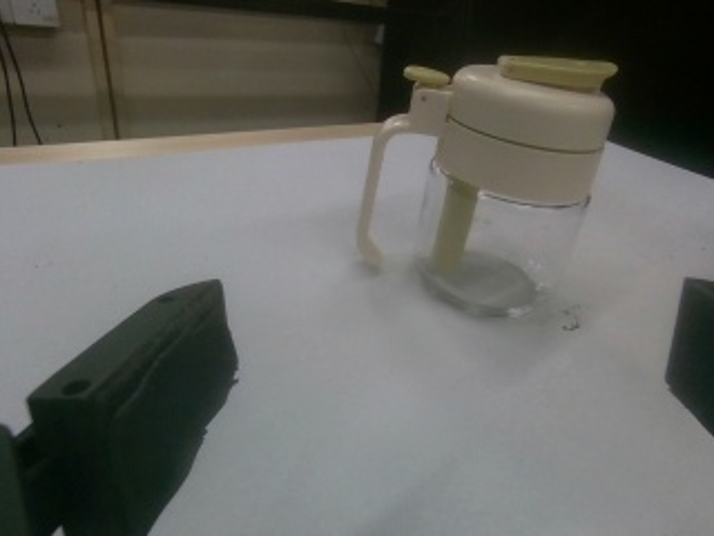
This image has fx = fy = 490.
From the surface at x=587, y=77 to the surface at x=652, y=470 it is 0.169 m.
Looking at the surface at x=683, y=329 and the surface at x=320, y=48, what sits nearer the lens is the surface at x=683, y=329.
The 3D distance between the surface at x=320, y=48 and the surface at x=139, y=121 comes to 0.630 m.
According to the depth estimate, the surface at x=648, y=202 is 0.442 m from the camera.
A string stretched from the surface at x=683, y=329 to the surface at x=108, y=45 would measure 1.536 m.
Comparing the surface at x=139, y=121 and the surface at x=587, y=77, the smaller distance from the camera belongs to the surface at x=587, y=77.
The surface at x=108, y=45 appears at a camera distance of 1.314 m.
